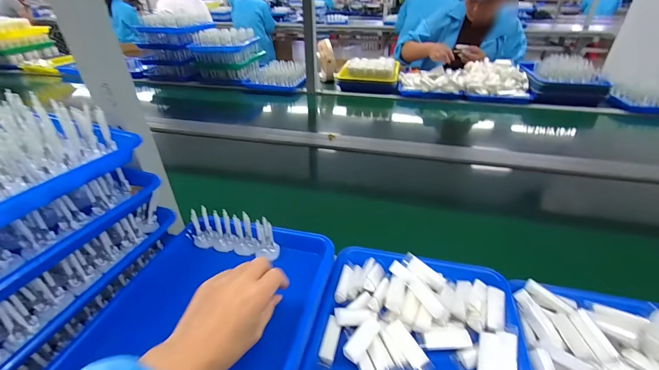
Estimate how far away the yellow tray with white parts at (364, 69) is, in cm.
134.3
